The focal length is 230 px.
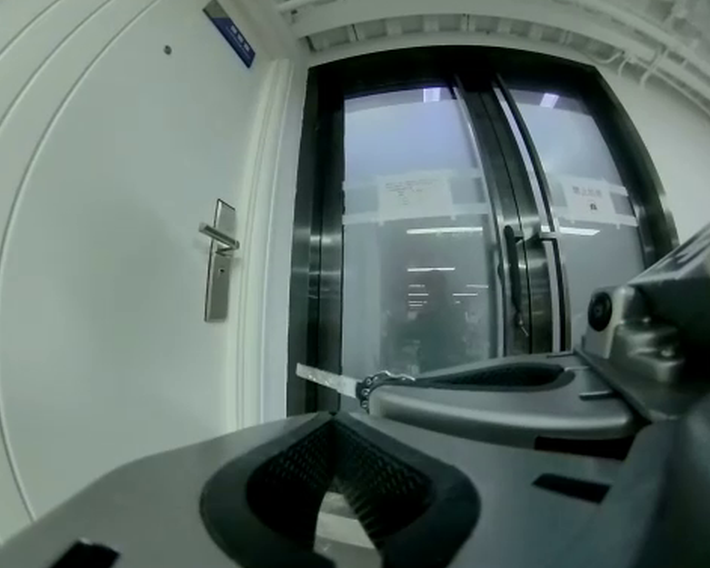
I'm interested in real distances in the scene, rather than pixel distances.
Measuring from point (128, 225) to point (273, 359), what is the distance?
1.875 feet

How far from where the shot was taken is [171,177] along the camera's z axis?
38.2cm

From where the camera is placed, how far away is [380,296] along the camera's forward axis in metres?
0.913

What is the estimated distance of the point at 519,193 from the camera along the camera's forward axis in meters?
0.844

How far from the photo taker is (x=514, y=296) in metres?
0.711

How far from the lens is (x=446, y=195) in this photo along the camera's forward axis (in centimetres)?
92.5

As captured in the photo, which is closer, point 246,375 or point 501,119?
point 246,375

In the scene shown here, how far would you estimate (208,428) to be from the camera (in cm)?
43.3

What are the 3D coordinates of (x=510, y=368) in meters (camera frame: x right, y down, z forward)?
(0.081, 0.042, 0.102)

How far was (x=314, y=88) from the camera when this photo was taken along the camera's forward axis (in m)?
1.055

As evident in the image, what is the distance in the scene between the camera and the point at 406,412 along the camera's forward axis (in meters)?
0.079

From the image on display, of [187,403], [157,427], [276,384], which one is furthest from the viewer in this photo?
[276,384]

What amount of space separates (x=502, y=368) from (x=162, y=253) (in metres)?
0.549

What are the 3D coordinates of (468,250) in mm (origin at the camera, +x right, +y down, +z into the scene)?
(450, -135, 869)

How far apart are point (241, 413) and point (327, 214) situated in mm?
861

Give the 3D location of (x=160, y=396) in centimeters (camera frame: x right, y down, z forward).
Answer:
(-38.6, 22.4, 32.9)

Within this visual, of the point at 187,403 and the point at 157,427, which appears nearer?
the point at 157,427

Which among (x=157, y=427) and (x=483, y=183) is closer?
(x=157, y=427)

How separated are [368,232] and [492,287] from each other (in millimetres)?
544

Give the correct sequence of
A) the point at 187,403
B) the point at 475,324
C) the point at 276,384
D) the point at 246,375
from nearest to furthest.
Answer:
1. the point at 187,403
2. the point at 246,375
3. the point at 276,384
4. the point at 475,324

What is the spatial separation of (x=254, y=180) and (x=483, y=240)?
2.846 feet

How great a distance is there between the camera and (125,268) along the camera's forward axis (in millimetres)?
291

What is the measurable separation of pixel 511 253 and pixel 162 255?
1014 millimetres
